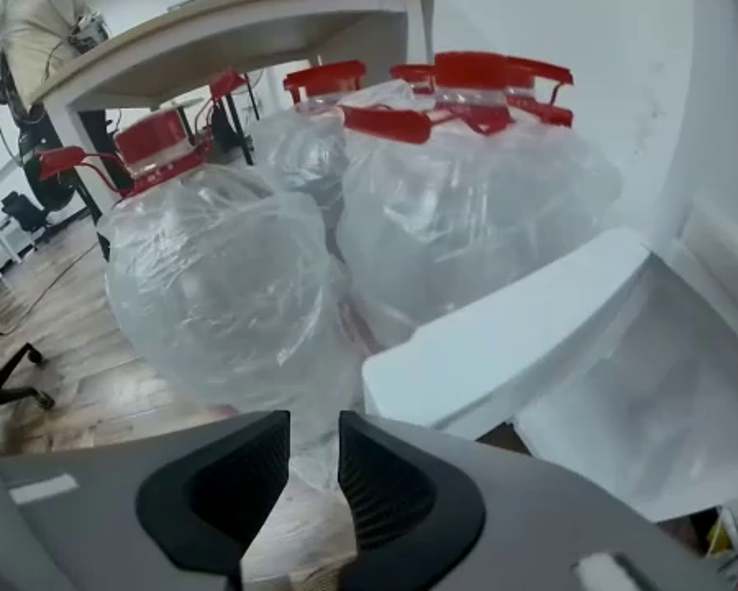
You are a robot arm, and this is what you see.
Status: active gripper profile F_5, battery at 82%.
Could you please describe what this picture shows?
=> A gripper with dark fingers faces several clear, crinkly plastic items with red tops, with a white box-like object on the right and a table and wood-look floor behind.
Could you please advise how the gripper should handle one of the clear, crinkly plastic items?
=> Gently, without tearing the plastic.
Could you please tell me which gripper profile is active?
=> F_5
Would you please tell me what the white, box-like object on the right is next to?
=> It is next to the clear, crinkly plastic items with red tops.
Is the surface at (214,265) more distant from the camera than 0.06 m?
=> yes
